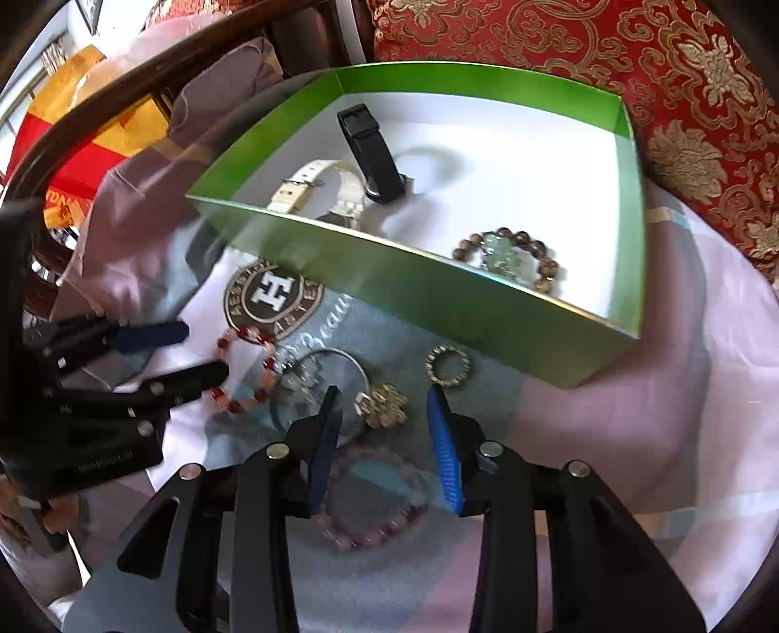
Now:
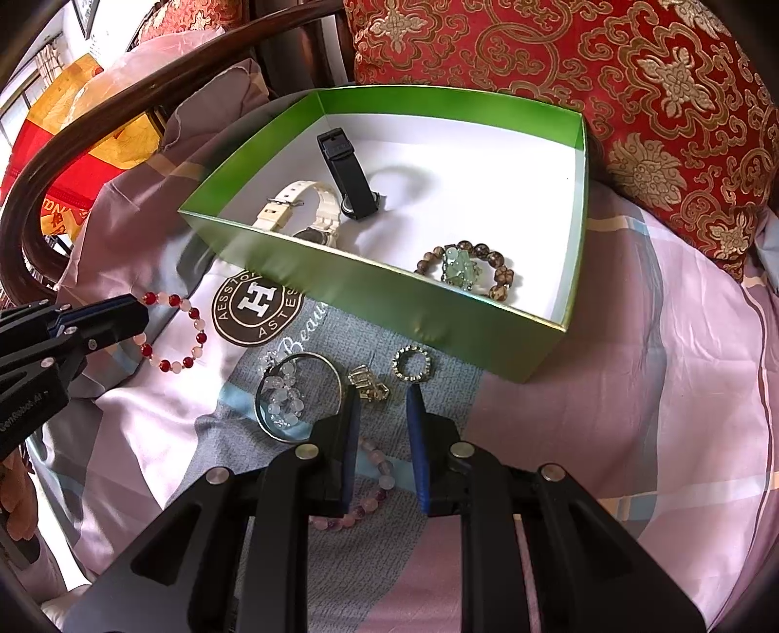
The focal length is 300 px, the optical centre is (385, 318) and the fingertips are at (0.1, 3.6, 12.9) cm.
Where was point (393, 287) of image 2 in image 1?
[426, 276]
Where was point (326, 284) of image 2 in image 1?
[350, 273]
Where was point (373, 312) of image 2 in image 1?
[404, 306]
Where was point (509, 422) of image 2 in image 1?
[554, 432]
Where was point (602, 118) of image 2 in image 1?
[642, 102]
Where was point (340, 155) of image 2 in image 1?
[363, 133]
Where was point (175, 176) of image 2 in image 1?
[182, 159]
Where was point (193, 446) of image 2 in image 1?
[202, 451]
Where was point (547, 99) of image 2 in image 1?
[585, 79]
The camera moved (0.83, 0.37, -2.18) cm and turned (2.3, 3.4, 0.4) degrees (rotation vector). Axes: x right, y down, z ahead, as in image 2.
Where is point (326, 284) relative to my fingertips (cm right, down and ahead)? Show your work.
In image 1: (350, 273)
Lens distortion: small
Without the rotation = (350, 273) rotated by (-2.3, -3.4, -0.4) degrees = (332, 285)
Shift in x = 332 - 326 = 6 px, too small to triangulate
Depth by eye ≈ 17.2 cm
Right of the camera = (x - centre x) × depth / focal length = (326 - 385) × 17.2 / 300 = -3.4 cm
Down from the camera = (y - centre y) × depth / focal length = (284 - 318) × 17.2 / 300 = -1.9 cm
Offset = (right, down, depth) - fingertips = (-3.4, -1.9, 17.2) - (0.1, 3.6, 12.9) = (-3.5, -5.5, 4.3) cm
Would the fingertips close on that exact spot? no
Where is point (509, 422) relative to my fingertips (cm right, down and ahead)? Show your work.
In image 1: (554, 432)
Lens distortion: too large to triangulate
Depth by eye ≈ 14.7 cm
Right of the camera ≈ 6.8 cm
Down from the camera ≈ 5.7 cm
Offset = (right, down, depth) - fingertips = (6.8, 5.7, 14.7) - (0.1, 3.6, 12.9) = (6.7, 2.1, 1.8) cm
Would the fingertips close on that exact spot? no
